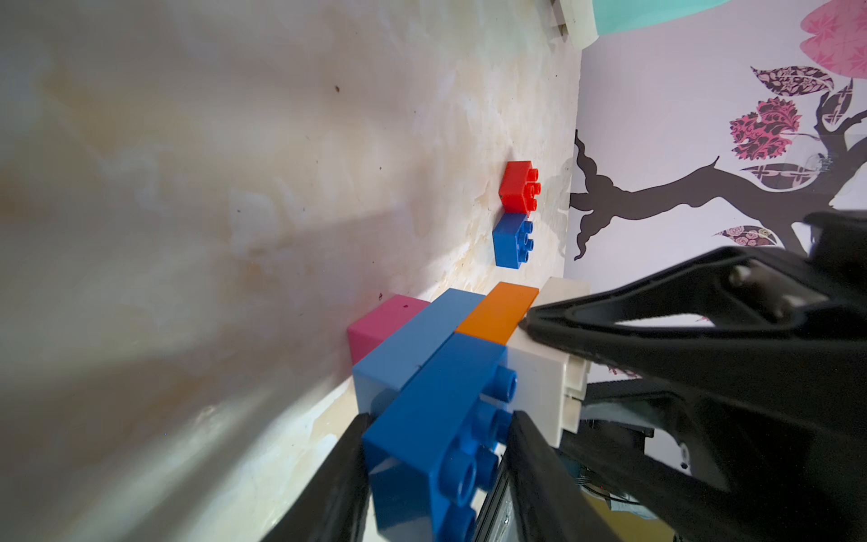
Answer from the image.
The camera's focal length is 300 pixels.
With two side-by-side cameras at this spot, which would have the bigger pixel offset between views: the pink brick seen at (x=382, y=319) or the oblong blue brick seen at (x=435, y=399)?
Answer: The oblong blue brick.
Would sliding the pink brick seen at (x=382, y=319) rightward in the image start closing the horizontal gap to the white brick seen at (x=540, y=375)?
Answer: Yes.
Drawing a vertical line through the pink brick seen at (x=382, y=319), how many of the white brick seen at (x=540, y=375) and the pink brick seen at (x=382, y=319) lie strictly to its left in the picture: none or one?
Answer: None.
